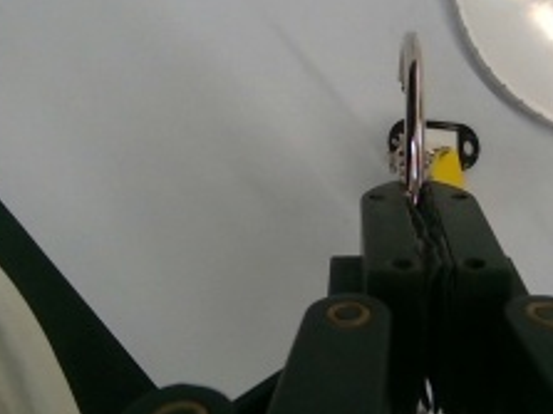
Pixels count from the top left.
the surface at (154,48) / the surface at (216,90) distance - 3.8 centimeters
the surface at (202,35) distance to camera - 27.3 centimeters
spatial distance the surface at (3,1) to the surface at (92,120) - 7.7 centimeters
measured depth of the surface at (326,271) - 27.2 centimeters
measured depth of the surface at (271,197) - 27.5 centimeters
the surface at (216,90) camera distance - 27.5 centimeters
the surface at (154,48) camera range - 28.2 centimeters
